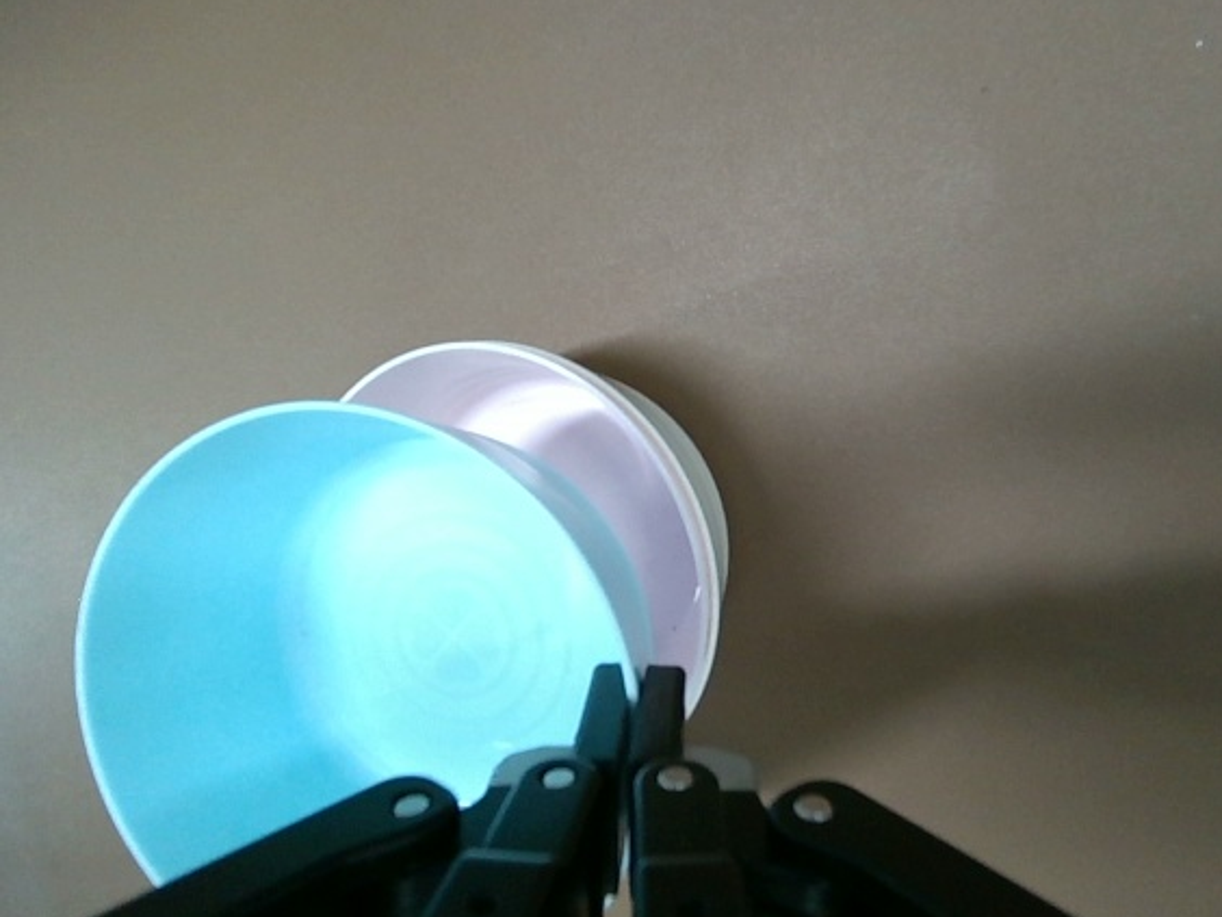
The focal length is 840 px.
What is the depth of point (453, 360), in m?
0.244
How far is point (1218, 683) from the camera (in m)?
0.203
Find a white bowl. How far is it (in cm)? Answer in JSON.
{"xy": [698, 506], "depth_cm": 22.3}
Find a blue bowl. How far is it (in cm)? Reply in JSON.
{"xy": [326, 627], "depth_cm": 19.7}
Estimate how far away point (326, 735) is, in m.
0.195
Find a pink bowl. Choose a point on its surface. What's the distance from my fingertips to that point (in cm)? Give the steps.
Where the fingertips would meet: at (643, 716), depth ≈ 16.4 cm
Pink bowl: at (570, 434), depth ≈ 24.6 cm
Ahead = object depth - fingertip depth = 24.6 - 16.4 = 8.2 cm
Right of the fingertips ≈ -2.7 cm
Down from the fingertips ≈ -5.3 cm
Distance = sqrt(ahead^2 + right^2 + down^2) = sqrt(8.2^2 + (-2.7)^2 + (-5.3)^2) = 10.1 cm
